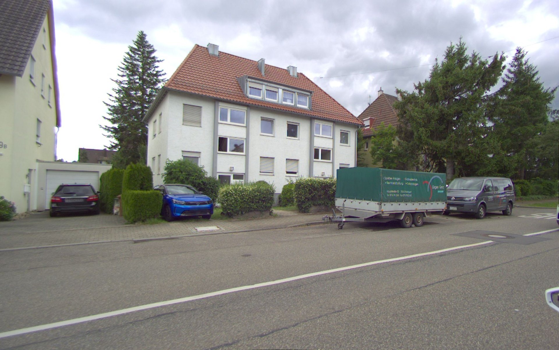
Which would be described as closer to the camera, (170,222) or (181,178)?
(170,222)

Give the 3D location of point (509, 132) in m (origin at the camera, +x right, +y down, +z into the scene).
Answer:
(25.83, -4.86, 32.43)

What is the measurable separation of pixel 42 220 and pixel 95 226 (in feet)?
11.6

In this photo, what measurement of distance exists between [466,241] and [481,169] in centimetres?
1878

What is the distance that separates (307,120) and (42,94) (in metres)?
17.5

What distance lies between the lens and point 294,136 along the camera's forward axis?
2237 centimetres

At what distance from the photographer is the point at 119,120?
37840 mm

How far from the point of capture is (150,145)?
2294 cm

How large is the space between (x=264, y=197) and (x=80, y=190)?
26.4 ft

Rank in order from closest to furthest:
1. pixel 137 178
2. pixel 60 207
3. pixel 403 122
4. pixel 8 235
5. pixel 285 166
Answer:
pixel 8 235
pixel 137 178
pixel 60 207
pixel 285 166
pixel 403 122

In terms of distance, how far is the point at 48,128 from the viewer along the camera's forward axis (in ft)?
63.6

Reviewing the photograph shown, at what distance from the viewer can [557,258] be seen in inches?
234

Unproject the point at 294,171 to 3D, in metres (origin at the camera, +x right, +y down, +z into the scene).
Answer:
(1.06, -0.48, 24.24)

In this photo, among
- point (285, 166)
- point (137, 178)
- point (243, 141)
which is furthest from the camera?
point (285, 166)

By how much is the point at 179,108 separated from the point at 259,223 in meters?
10.5

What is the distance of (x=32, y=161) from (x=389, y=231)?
18.3m

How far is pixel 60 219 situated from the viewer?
37.9 ft

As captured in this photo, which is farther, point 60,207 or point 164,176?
point 164,176

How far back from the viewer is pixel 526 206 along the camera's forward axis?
1938 cm

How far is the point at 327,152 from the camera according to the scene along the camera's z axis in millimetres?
24163

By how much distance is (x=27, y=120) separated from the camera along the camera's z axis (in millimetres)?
14211

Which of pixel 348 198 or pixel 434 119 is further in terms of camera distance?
pixel 434 119

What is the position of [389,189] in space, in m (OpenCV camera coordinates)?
(3.75, 0.41, 9.96)
